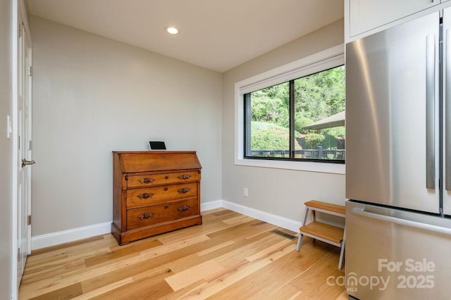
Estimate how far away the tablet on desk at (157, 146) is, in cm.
292.1
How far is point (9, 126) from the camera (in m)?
1.215
